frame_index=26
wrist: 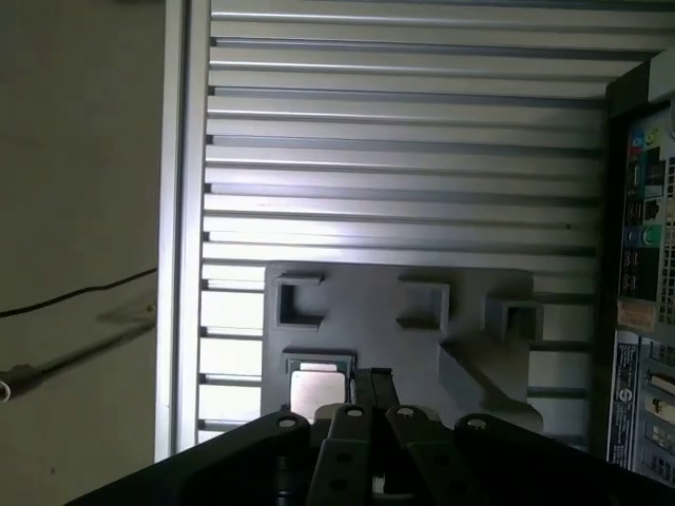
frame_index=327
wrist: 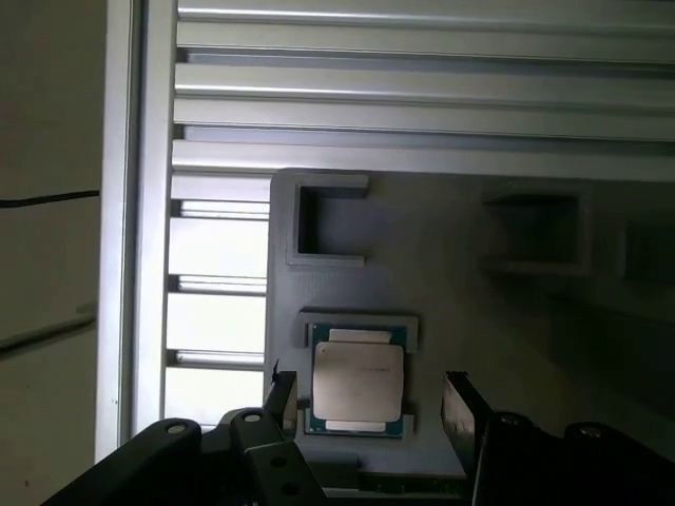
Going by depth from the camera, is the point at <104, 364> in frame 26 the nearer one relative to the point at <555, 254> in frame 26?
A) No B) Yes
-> A
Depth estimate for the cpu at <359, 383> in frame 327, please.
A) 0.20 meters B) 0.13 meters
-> A
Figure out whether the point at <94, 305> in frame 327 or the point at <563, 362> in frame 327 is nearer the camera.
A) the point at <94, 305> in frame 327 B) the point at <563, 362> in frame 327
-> B
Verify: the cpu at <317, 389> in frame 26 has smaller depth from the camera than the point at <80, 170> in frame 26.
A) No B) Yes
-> B
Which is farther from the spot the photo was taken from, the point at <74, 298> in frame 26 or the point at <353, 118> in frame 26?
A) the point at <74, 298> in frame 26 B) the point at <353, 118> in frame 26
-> A
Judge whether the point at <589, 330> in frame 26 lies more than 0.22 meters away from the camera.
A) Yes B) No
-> A
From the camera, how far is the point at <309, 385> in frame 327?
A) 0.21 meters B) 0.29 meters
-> A
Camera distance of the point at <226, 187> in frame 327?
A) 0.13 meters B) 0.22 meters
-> B
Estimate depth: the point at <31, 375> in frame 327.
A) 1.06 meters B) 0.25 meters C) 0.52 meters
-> A
